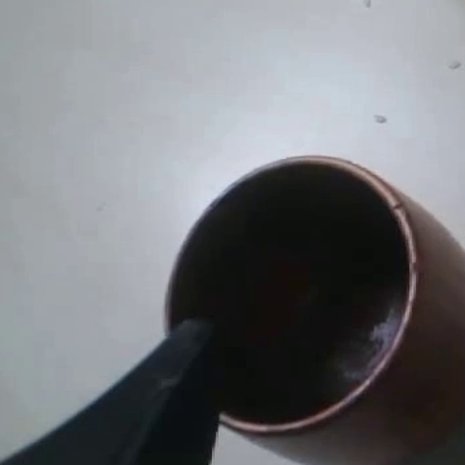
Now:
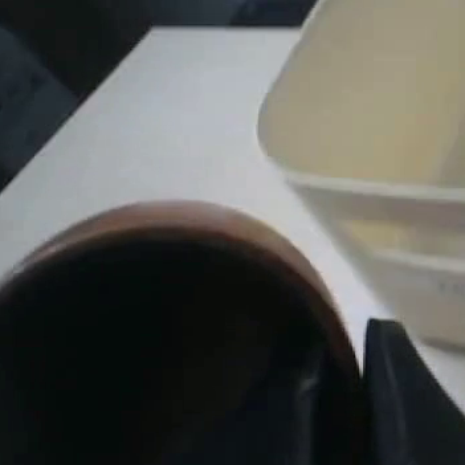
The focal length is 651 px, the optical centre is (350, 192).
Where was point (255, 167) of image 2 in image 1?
out of view
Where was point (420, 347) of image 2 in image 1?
[448, 2]
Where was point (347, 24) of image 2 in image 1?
out of view
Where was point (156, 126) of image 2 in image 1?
out of view
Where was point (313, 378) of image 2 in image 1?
on the gripper
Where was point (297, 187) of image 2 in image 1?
out of view
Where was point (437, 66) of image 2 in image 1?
out of view
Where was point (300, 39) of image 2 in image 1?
out of view
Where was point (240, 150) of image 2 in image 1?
out of view
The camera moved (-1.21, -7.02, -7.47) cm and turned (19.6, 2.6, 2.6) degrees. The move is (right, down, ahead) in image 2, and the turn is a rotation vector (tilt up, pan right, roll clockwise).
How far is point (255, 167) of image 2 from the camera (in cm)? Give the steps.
In image 1: out of view, so can't triangulate
Depth ≈ 52.3 cm
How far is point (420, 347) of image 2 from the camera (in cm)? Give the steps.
In image 1: (448, 2)
Lens distortion: small
Without the rotation = (448, 2) rotated by (-19.6, -2.6, -2.6) degrees = (411, 227)
Shift in y = 227 − 347 = -120 px
Pixels from centre = 227 − 192 = 35 px
Depth = (focal length × move down − pixels from centre × move ahead) / shift = (651 × (-7.02) − 35 × (-7.47)) / (-120) = (-4570.02 − (-261.45)) / (-120) = -4308.57 / (-120) = 35.9 cm
